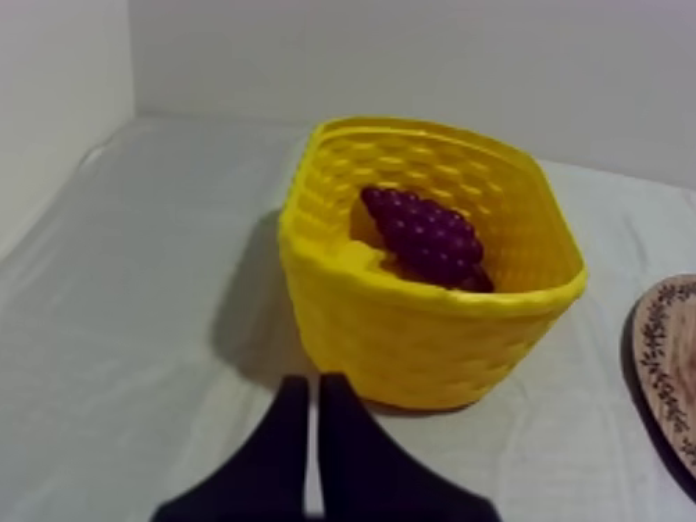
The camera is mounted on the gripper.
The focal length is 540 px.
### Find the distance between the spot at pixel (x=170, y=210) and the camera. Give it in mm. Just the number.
515

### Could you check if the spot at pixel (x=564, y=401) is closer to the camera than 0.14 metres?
no

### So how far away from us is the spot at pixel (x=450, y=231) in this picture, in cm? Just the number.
43.8

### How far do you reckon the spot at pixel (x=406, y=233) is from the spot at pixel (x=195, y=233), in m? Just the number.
0.194

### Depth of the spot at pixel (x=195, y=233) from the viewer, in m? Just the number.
0.484

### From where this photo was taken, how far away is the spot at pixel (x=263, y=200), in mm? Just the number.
533

